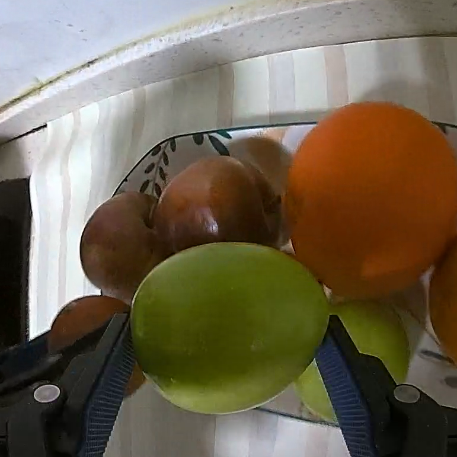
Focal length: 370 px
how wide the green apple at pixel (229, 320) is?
5.3 centimeters wide.

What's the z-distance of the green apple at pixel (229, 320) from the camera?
About 8.7 centimeters from the camera.

